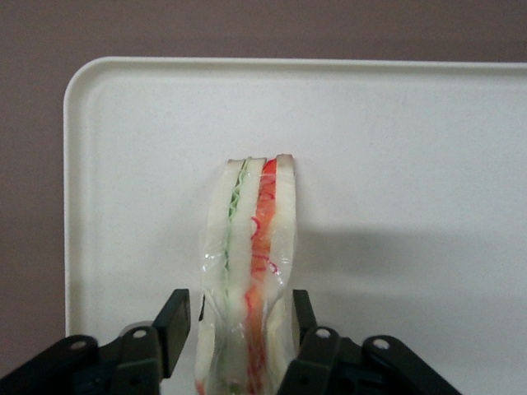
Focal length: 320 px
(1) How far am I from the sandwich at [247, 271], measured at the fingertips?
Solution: ~1.6 cm
